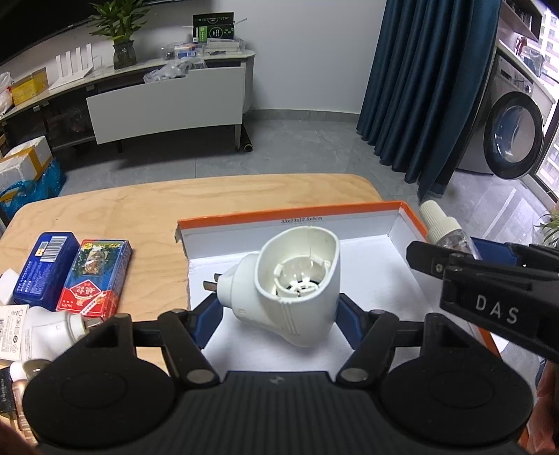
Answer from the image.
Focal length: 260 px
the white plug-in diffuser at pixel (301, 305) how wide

5.2cm.

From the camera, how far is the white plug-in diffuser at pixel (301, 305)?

11.0cm.

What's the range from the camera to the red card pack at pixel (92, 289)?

18.8cm.

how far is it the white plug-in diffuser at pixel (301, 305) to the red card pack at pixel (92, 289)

19.6cm.

